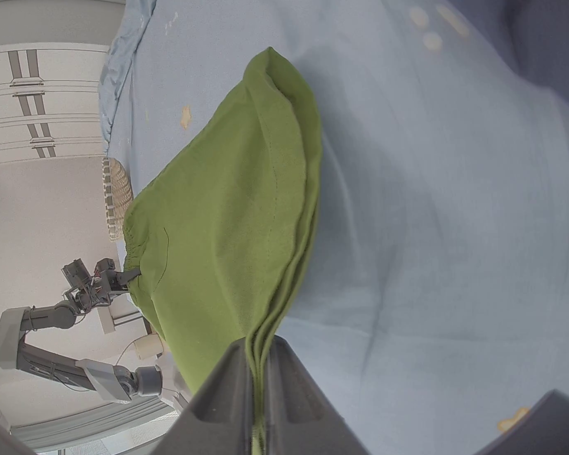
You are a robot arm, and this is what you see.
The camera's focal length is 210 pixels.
Ranking the spot at (428, 153) and the spot at (131, 328) by depth, the farther comes out as the spot at (131, 328).
The camera's distance to the spot at (372, 256) comes out to 126 mm.
The camera sees the spot at (325, 243) at a depth of 146 mm.
The camera is separated from the spot at (172, 67) by 279 mm.
When the spot at (379, 126) and the spot at (150, 97) are compared by camera distance, the farther is the spot at (150, 97).
